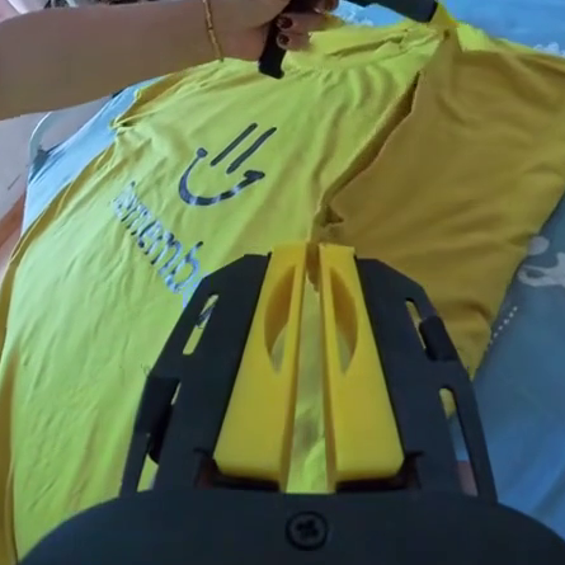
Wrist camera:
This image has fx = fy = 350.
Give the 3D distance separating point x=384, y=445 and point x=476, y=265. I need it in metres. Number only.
0.189
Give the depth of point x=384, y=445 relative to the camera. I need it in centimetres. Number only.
6.3
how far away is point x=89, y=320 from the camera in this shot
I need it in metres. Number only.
0.399
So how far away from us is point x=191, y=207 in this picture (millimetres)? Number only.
420
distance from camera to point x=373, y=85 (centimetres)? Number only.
38.1
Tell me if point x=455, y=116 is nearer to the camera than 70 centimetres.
Yes
